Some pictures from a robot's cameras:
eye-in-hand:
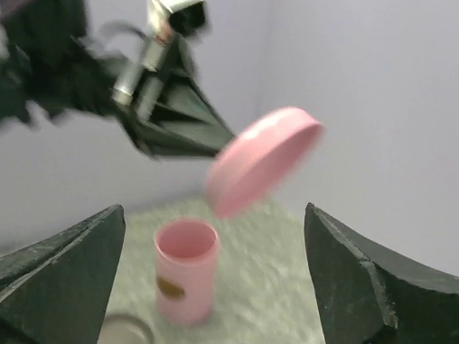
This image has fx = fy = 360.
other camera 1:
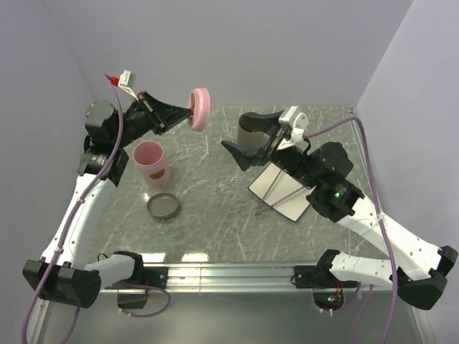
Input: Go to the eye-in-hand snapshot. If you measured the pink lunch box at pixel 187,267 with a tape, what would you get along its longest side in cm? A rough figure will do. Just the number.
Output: 19
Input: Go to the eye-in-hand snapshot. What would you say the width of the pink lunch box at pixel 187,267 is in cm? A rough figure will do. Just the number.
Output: 10
